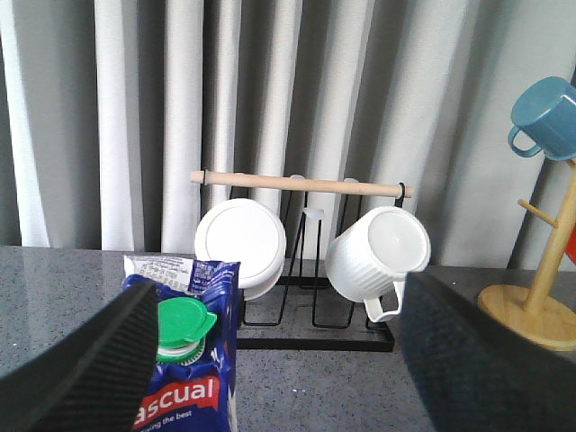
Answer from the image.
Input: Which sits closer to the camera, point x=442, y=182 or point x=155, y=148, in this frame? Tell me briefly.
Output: point x=155, y=148
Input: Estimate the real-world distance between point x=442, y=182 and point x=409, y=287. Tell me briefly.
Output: I'd say 64.8 cm.
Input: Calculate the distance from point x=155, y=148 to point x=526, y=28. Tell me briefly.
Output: Just about 53.1 cm.
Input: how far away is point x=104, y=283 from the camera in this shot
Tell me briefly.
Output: Roughly 57.0 cm.
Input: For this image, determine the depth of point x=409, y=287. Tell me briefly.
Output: The depth is 10.5 cm.
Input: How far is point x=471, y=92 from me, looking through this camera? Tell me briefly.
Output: Maybe 65.3 cm.
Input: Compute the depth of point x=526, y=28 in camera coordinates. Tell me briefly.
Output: The camera is 59.9 cm from point x=526, y=28.
